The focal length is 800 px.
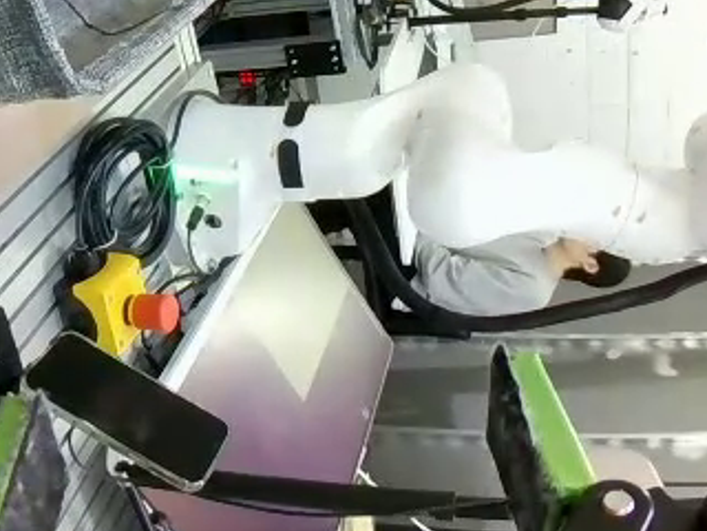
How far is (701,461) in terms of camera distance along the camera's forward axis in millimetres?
3146

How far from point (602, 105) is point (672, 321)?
1.107 meters

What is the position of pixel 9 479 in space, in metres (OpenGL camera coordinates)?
(-0.049, -0.032, -0.106)

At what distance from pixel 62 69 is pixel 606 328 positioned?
372.5 cm

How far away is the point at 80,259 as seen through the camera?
28.93 inches

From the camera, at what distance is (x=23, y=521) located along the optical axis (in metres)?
0.108

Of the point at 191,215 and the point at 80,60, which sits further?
the point at 191,215

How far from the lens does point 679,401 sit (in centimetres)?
339.2

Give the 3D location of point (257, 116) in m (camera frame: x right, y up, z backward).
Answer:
(-0.109, 0.171, -0.903)

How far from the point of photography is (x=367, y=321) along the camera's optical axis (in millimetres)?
1293

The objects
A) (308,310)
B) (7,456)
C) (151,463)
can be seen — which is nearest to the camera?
(7,456)

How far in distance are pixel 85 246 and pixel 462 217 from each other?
0.374 metres

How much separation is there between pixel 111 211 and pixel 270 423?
0.356 meters

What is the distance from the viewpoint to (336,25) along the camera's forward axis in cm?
196.3

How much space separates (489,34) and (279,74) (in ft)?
5.297

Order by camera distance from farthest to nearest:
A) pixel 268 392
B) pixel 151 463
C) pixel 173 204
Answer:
pixel 268 392
pixel 173 204
pixel 151 463

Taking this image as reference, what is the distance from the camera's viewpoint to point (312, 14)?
2.247 m

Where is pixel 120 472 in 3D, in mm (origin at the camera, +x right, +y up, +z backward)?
(-224, -208, -753)

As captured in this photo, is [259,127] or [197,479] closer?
[197,479]

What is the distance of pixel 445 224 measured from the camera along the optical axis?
2.649 feet

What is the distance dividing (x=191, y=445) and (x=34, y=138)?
27.4cm

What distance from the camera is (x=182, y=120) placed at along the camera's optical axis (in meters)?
0.913

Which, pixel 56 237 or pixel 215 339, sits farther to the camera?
pixel 215 339
